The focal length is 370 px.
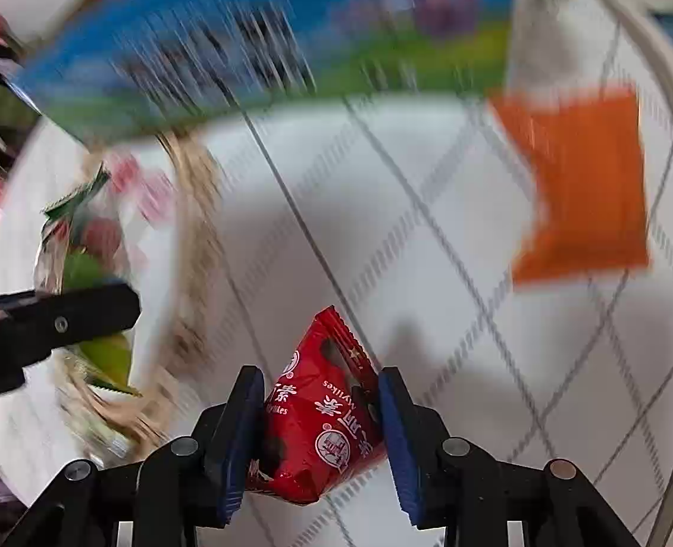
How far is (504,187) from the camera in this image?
0.182m

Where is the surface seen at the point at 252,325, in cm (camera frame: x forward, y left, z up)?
(21.2, 5.0, -3.1)

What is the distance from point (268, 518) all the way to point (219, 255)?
167 mm

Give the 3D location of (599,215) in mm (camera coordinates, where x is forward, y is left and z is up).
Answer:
(132, -118, 26)

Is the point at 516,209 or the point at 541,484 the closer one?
the point at 541,484

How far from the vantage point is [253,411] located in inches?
3.84

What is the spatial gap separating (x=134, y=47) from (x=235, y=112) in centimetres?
8.9

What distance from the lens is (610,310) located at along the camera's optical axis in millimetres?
150

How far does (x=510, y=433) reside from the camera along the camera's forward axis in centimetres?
15.7

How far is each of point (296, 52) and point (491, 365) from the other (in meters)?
0.194

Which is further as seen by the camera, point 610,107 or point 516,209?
point 516,209

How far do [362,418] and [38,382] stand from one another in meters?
0.323

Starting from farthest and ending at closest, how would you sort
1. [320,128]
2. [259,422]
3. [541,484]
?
[320,128] > [259,422] > [541,484]

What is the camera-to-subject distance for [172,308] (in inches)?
9.39

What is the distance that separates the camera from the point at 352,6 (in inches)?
5.51

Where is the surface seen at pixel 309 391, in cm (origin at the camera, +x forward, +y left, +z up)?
(10.5, 0.8, -3.5)

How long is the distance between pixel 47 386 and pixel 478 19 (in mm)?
412

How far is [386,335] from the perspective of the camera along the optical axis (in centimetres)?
18.5

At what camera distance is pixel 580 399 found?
0.484ft

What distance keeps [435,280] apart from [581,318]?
8.1 centimetres

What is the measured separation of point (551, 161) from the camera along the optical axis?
138mm

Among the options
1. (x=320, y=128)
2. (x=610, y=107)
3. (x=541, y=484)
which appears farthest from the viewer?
(x=320, y=128)

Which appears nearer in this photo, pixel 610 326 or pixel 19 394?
pixel 610 326
